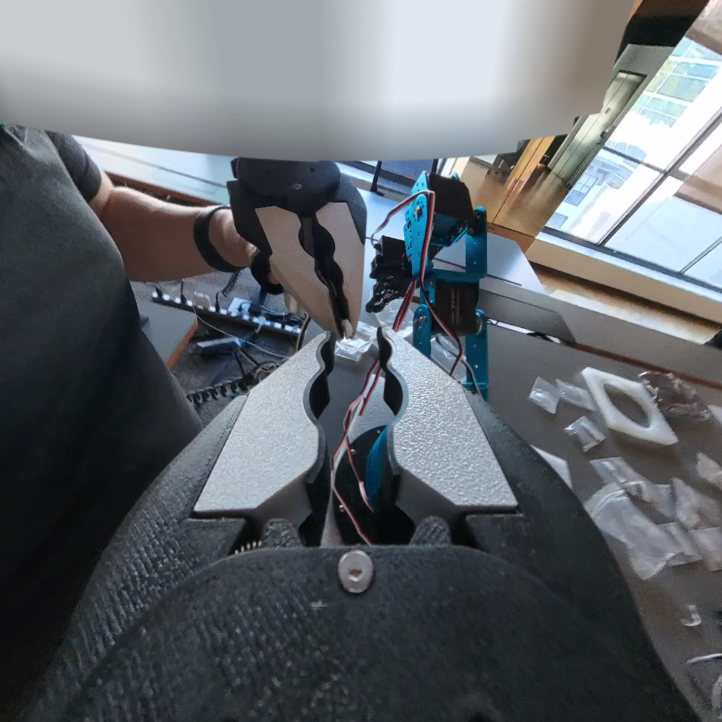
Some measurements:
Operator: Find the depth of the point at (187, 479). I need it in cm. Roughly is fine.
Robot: 7
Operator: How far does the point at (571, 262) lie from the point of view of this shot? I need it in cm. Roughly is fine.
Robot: 350
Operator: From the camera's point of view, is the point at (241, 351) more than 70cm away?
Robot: Yes
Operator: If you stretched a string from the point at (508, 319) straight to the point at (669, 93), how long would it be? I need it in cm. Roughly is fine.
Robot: 380
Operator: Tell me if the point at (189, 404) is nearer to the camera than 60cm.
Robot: Yes
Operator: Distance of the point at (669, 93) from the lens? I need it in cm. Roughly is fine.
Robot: 260
